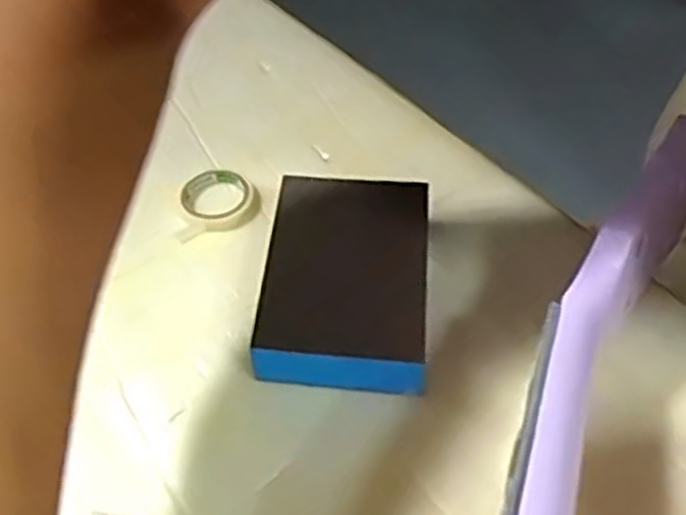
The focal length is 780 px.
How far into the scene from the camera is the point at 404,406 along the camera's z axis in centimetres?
32.2

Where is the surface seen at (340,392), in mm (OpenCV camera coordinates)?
(-1, 55, 325)

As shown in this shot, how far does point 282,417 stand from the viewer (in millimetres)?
322

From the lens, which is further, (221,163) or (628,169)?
(628,169)

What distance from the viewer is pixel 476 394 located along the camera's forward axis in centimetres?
32.5

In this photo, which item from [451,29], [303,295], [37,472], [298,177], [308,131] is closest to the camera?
[37,472]

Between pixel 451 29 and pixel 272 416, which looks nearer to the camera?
pixel 272 416

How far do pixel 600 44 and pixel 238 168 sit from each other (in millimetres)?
1655

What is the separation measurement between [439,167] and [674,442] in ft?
0.546

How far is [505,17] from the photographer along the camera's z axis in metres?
1.762

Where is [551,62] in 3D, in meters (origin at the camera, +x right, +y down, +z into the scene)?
(0.481, -0.452, 1.839)

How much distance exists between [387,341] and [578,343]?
0.234 ft

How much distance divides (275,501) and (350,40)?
1.394 metres

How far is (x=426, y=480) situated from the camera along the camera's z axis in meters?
0.304

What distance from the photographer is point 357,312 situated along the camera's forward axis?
325 millimetres

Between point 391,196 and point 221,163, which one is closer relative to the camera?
point 391,196

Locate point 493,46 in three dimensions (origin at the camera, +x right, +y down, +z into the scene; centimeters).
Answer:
(33.7, -47.5, 177.1)

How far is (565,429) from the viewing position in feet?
0.835

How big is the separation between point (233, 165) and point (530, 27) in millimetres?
1541

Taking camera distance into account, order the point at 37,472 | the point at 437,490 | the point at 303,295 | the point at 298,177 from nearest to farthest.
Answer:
the point at 37,472 < the point at 437,490 < the point at 303,295 < the point at 298,177

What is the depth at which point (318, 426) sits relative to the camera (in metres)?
0.320

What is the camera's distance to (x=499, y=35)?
176.7cm

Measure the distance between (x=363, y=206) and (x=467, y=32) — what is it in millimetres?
1472
